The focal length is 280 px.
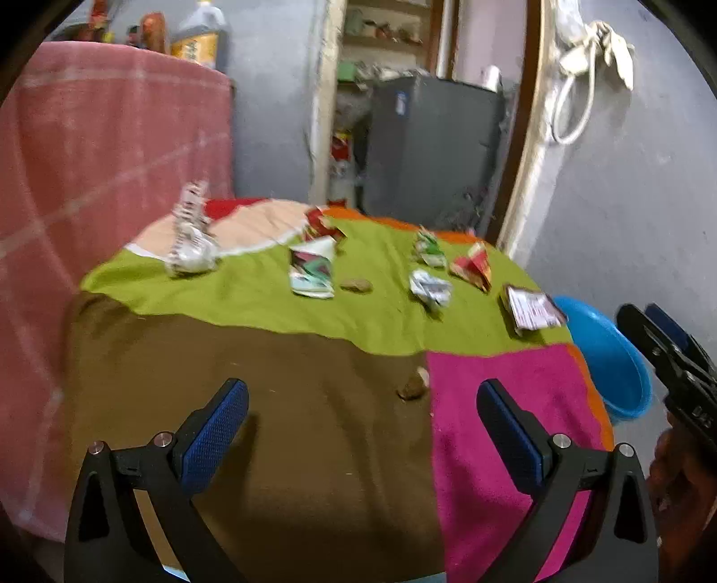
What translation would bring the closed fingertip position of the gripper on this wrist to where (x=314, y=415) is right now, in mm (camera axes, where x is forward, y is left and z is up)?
(7, 24, -26)

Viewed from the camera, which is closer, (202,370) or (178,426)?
(178,426)

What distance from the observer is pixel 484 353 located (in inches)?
8.30

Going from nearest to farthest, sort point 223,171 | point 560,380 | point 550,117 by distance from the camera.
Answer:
point 560,380 → point 223,171 → point 550,117

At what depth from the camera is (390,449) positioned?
132 mm

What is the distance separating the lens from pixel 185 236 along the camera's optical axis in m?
0.184

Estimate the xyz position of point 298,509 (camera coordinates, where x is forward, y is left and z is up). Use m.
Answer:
(0.099, 0.029, -0.096)

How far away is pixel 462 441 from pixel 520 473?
8.3 cm

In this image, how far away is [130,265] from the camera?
157mm

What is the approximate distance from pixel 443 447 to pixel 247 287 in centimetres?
18.0

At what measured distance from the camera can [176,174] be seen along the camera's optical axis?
0.273m

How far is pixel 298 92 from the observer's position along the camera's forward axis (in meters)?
0.513

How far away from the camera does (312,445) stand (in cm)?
12.5

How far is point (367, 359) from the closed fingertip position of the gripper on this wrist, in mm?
48

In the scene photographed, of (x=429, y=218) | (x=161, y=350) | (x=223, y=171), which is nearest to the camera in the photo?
(x=161, y=350)

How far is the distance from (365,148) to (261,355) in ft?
5.314

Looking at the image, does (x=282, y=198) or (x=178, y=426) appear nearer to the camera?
(x=178, y=426)

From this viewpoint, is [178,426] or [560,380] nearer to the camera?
[178,426]

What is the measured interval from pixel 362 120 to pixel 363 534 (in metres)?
1.758

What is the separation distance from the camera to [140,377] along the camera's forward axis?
11.6cm

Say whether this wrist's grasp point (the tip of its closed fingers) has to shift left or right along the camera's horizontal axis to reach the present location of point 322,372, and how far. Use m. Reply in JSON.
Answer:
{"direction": "left", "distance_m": 0.022}

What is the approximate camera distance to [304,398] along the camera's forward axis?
14.4cm

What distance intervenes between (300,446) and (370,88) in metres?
1.902

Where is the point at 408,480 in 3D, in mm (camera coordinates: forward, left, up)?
(119, -25, -92)

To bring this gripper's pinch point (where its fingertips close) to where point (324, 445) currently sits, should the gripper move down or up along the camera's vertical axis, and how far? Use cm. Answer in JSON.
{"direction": "down", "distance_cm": 3.8}

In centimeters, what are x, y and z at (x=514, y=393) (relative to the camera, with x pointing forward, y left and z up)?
(17.6, -11.7, -6.9)

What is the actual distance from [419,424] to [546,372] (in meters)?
0.135
